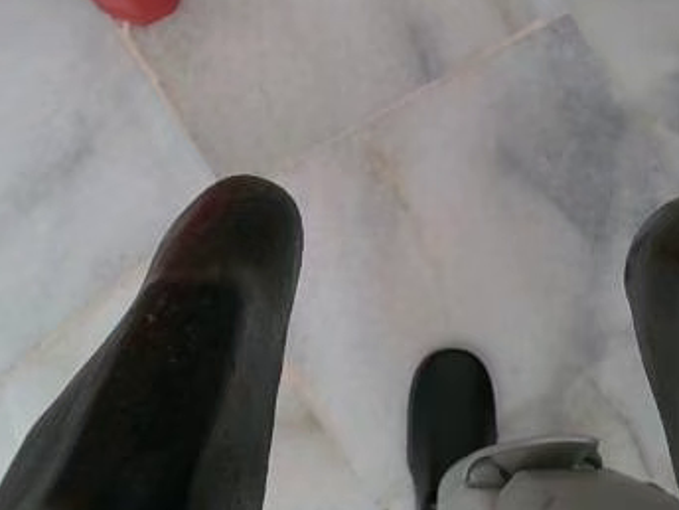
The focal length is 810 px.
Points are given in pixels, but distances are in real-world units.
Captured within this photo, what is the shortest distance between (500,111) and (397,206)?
12.0cm

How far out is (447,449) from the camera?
0.600 meters

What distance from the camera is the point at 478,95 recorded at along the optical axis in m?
0.667

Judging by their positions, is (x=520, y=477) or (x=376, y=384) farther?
(x=376, y=384)

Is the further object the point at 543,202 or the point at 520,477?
the point at 543,202

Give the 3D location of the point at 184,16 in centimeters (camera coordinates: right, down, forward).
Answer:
(-13.2, -20.4, 68.0)

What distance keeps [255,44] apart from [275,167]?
4.24 inches

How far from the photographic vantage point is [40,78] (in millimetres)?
682

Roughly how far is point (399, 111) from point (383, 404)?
24.2cm

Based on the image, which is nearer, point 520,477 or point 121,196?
point 520,477

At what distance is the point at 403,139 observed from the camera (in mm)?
666

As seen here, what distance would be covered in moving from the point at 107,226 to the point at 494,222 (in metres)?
0.319

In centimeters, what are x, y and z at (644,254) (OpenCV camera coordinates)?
(3.9, 0.0, 9.8)

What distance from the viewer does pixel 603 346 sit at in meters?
0.650

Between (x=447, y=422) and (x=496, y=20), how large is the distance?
33.9 centimetres

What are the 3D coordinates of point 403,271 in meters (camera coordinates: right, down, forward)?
(0.053, 0.013, 0.660)

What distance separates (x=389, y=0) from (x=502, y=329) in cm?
29.6

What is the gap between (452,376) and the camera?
635mm

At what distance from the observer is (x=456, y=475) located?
15.11 inches

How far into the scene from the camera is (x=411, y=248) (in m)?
0.661

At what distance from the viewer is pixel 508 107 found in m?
0.665
